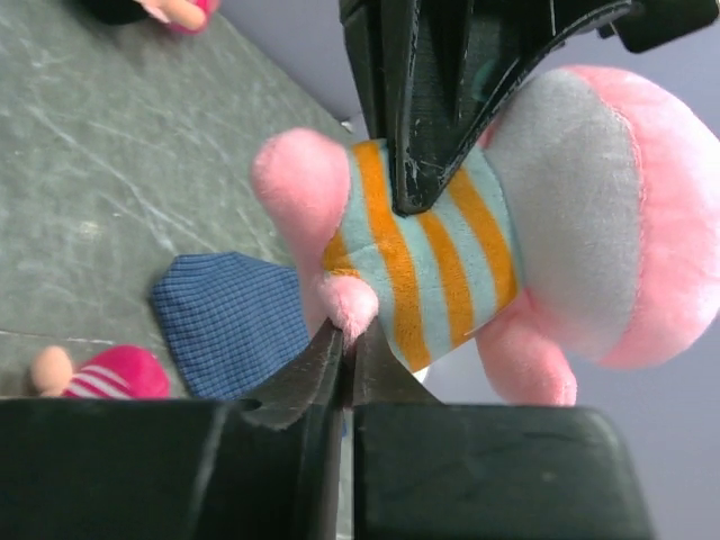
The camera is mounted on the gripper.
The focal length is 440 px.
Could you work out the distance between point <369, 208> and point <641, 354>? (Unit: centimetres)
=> 10.2 cm
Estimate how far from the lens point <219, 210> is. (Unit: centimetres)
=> 55.3 cm
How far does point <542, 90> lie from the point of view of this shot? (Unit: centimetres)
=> 15.7 cm
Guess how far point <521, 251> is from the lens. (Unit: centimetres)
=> 15.8 cm
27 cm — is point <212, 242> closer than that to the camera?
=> Nope
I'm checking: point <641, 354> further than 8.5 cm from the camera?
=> Yep
